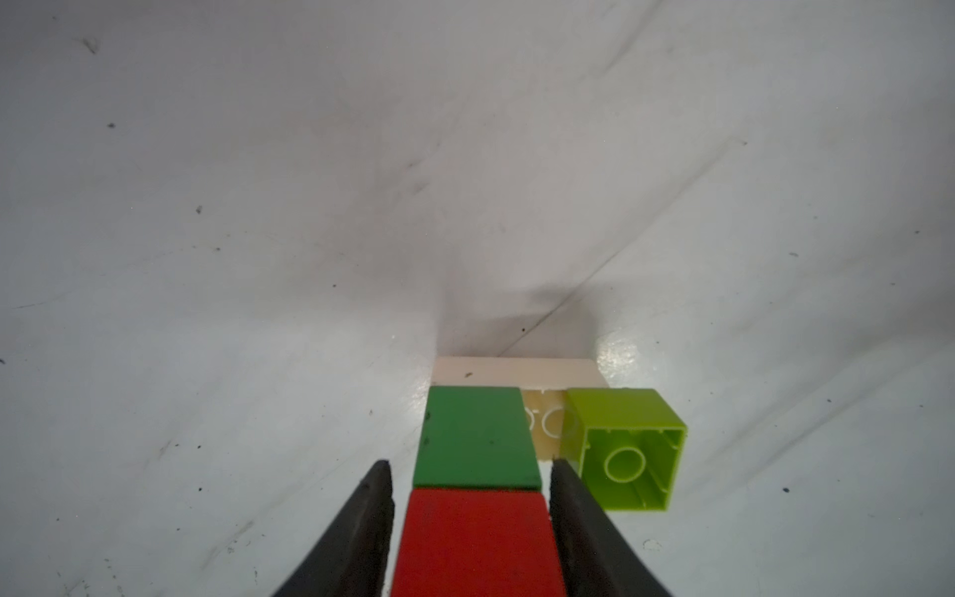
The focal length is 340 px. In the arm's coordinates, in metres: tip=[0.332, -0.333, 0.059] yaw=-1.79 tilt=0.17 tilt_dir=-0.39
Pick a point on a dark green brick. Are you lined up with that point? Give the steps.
Dark green brick: pixel (475, 439)
Going straight down, the gripper lands at: (470, 385)
Gap right in the picture: about 0.000 m
Gap up in the picture: about 0.014 m (as if seen from straight overhead; perspective puts the point's pixel below the landing spot)
Picture right, in the arm's axes = (cos(yaw), sin(yaw)) = (cos(-1.79), sin(-1.79)) = (-0.217, -0.976)
Picture up, in the arm's axes = (-sin(yaw), cos(yaw)) = (0.976, -0.217)
Move = gap right * picture right + gap up * picture up = 0.000 * (-0.217, -0.976) + 0.014 * (0.976, -0.217) = (0.014, -0.003) m
Goal = tip + move = (0.332, -0.333) + (0.014, -0.003) = (0.346, -0.336) m
Length of the move = sqrt(0.014^2 + (-0.003)^2) = 0.014 m
Lined up (within 0.02 m)? 0.014 < 0.02, so yes
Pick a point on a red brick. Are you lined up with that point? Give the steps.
Red brick: pixel (475, 542)
Going straight down, the gripper lands at: (470, 385)
Gap right in the picture: about -0.001 m
Gap up in the picture: about 0.013 m (as if seen from straight overhead; perspective puts the point's pixel below the landing spot)
Picture right, in the arm's axes = (cos(yaw), sin(yaw)) = (cos(-1.79), sin(-1.79)) = (-0.217, -0.976)
Picture up, in the arm's axes = (-sin(yaw), cos(yaw)) = (0.976, -0.217)
Move = gap right * picture right + gap up * picture up = -0.001 * (-0.217, -0.976) + 0.013 * (0.976, -0.217) = (0.013, -0.002) m
Goal = tip + move = (0.332, -0.333) + (0.013, -0.002) = (0.345, -0.335) m
Length of the move = sqrt(0.013^2 + (-0.002)^2) = 0.013 m
Lined up (within 0.02 m)? 0.013 < 0.02, so yes
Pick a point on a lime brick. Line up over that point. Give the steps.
Lime brick: pixel (624, 444)
Going straight down, the gripper lands at: (470, 385)
Gap right in the picture: about 0.045 m
Gap up in the picture: about 0.007 m (as if seen from straight overhead; perspective puts the point's pixel below the landing spot)
Picture right, in the arm's axes = (cos(yaw), sin(yaw)) = (cos(-1.79), sin(-1.79)) = (-0.217, -0.976)
Picture up, in the arm's axes = (-sin(yaw), cos(yaw)) = (0.976, -0.217)
Move = gap right * picture right + gap up * picture up = 0.045 * (-0.217, -0.976) + 0.007 * (0.976, -0.217) = (-0.003, -0.045) m
Goal = tip + move = (0.332, -0.333) + (-0.003, -0.045) = (0.329, -0.378) m
Length of the move = sqrt((-0.003)^2 + (-0.045)^2) = 0.045 m
Already lined up (within 0.02 m)? 0.045 >= 0.02, so no
